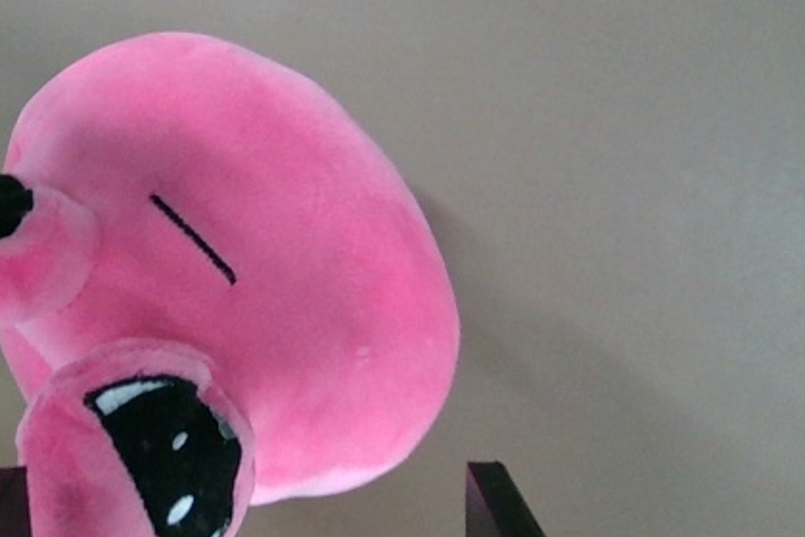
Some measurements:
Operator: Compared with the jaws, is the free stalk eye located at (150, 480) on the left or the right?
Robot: I'd say left.
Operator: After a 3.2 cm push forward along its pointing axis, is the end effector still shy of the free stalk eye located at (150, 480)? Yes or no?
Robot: no
